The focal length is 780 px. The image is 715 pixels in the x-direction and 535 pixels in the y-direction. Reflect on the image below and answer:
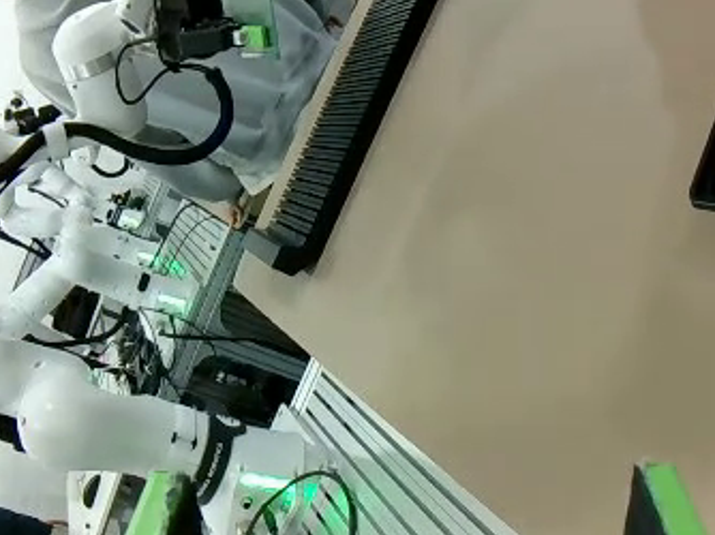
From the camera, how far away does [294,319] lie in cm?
88.8

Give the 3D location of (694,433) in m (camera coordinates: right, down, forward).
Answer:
(0.164, 0.081, 0.344)

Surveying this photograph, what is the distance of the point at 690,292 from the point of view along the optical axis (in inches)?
15.06

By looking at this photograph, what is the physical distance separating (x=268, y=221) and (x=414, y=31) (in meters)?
0.337

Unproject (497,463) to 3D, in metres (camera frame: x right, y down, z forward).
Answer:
(0.088, 0.124, 0.471)

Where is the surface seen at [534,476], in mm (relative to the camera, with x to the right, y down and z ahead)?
(104, 124, 435)

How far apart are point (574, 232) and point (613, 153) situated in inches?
2.33

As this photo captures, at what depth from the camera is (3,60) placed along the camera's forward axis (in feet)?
15.089

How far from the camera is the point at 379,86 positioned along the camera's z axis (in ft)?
2.900

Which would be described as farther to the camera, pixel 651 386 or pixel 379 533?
pixel 379 533

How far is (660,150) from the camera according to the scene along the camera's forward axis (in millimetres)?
444

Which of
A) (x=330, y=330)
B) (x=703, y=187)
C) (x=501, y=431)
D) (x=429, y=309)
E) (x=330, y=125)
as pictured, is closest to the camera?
(x=703, y=187)

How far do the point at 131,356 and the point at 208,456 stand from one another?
158.4 cm

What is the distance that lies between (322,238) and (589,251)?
0.461 meters

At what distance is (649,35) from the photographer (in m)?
0.495

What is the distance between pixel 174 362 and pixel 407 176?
143.3 centimetres

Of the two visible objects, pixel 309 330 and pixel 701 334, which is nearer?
pixel 701 334

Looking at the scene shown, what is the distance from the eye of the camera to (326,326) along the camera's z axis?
798mm

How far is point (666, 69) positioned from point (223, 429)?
760 mm

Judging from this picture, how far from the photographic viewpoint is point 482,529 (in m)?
0.702

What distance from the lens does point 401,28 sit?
34.68 inches

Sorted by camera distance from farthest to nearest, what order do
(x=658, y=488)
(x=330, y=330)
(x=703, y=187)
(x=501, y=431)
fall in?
(x=330, y=330), (x=501, y=431), (x=703, y=187), (x=658, y=488)

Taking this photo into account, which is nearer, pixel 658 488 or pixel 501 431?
pixel 658 488
